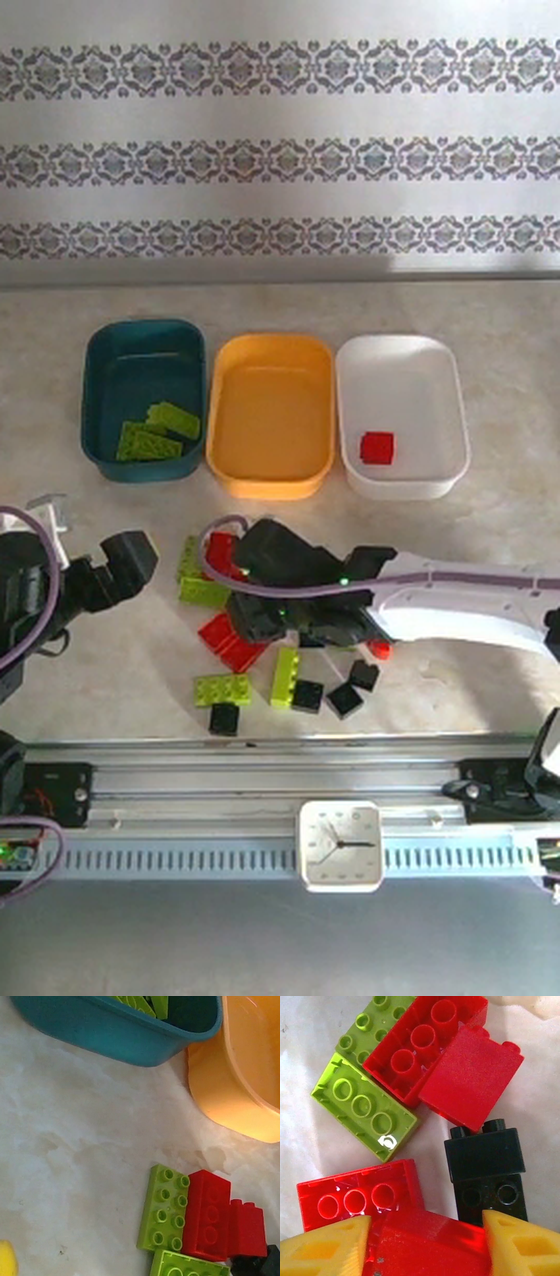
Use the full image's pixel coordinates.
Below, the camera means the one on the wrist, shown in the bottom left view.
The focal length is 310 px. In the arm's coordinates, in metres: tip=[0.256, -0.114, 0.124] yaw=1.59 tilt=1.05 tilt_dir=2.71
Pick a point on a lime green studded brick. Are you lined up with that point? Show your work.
Lime green studded brick: pixel (164, 1208)
Going straight down, the gripper lands at: (50, 1271)
Offset right in the image ≈ 0.072 m
Offset up in the image ≈ 0.046 m
Image right, in the arm's axes = (cos(yaw), sin(yaw)) = (cos(1.59), sin(1.59)) = (-0.019, 1.000)
Image up, in the arm's axes = (-sin(yaw), cos(yaw)) = (-1.000, -0.019)
Move = offset right × image right + offset up × image up = 0.072 × (-0.019, 1.000) + 0.046 × (-1.000, -0.019) = (-0.047, 0.071) m
Goal = tip + move = (0.256, -0.114) + (-0.047, 0.071) = (0.209, -0.043) m
Distance to move = √((-0.047)² + 0.071²) = 0.085 m
Lined up (within 0.02 m)? 0.085 ≥ 0.02, so no
